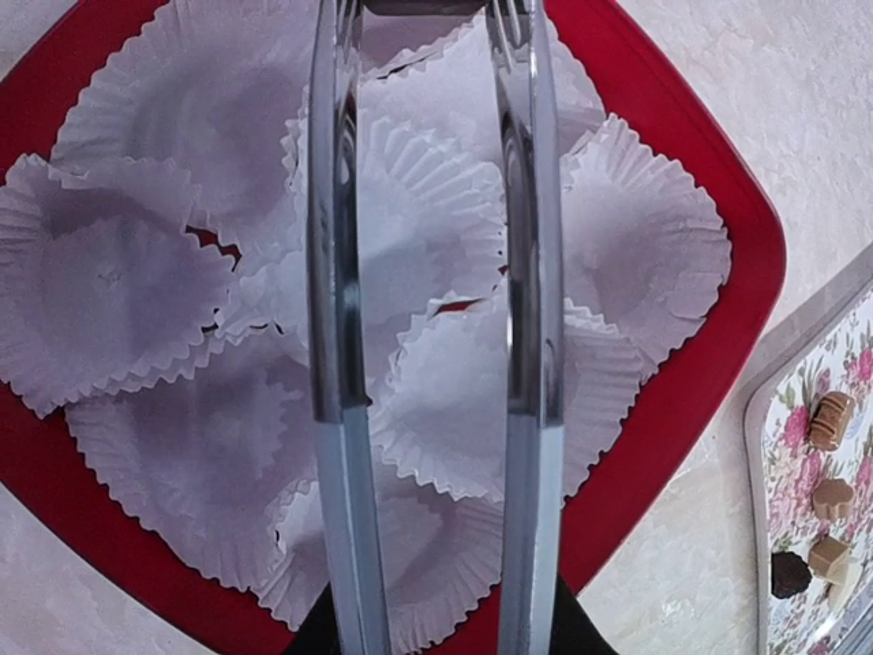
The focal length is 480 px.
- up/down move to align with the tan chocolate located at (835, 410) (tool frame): down by 3.5 centimetres
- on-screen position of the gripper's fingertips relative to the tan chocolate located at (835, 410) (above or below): below
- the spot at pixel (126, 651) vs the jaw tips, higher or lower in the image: lower
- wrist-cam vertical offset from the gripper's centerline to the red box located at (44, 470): up by 1.9 centimetres
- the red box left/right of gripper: left
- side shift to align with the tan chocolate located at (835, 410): right by 20.8 centimetres
